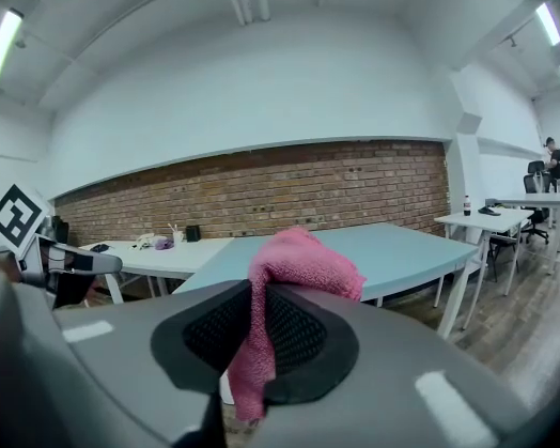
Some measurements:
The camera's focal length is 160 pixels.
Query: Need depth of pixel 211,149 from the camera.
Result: 1022 mm
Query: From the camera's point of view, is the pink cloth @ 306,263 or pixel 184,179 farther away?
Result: pixel 184,179
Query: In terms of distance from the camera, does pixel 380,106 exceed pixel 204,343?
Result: yes
